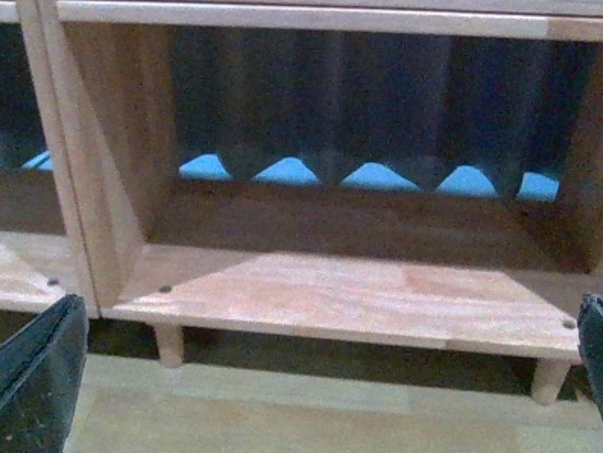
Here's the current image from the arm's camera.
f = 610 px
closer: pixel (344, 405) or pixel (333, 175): pixel (344, 405)
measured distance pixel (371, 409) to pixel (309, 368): 9.2 cm
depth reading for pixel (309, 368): 77.6 cm
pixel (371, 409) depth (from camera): 73.7 cm
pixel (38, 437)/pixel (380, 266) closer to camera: pixel (38, 437)
